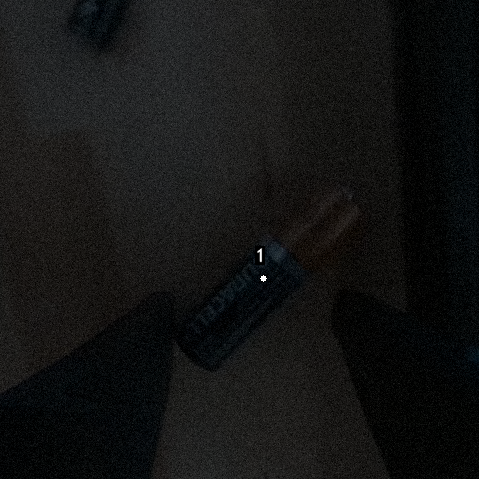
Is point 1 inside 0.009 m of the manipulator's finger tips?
No.
